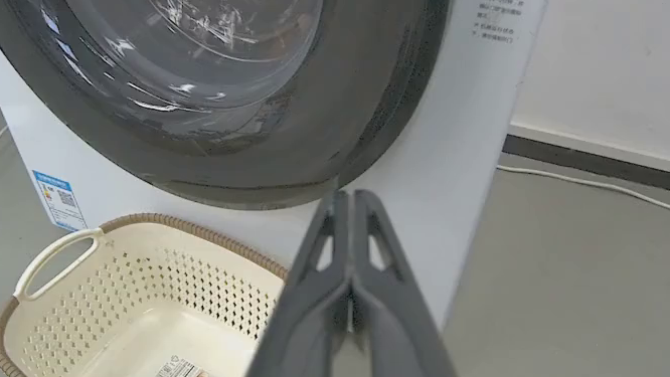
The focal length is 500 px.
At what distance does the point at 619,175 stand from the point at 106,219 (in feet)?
2.96

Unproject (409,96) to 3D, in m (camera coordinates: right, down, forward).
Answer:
(0.054, -0.066, 0.352)

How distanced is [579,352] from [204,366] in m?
0.50

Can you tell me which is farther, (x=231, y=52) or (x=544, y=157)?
(x=544, y=157)

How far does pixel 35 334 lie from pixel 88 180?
206 millimetres

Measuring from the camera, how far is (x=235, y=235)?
0.60 m

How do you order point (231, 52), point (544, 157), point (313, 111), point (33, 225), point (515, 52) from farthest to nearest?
point (544, 157) → point (33, 225) → point (231, 52) → point (313, 111) → point (515, 52)

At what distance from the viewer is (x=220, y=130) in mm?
471

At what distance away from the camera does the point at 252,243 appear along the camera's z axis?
60.1 cm

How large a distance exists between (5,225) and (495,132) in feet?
2.62

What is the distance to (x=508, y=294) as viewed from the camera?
742mm

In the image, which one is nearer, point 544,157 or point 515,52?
point 515,52

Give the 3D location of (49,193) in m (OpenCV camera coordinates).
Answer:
(-0.414, 0.007, 0.712)

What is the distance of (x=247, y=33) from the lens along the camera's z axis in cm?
46.7

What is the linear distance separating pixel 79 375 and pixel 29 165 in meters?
0.30

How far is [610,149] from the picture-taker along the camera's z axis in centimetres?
91.1

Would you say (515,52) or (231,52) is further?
(231,52)

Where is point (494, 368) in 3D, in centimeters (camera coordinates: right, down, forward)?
(21.0, 23.8, 65.0)

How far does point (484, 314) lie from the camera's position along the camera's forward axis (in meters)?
0.71

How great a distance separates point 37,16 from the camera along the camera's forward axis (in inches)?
19.09

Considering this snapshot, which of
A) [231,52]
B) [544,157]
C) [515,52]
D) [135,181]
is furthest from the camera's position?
[544,157]

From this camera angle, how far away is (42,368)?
1.800 feet

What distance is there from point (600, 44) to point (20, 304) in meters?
0.92
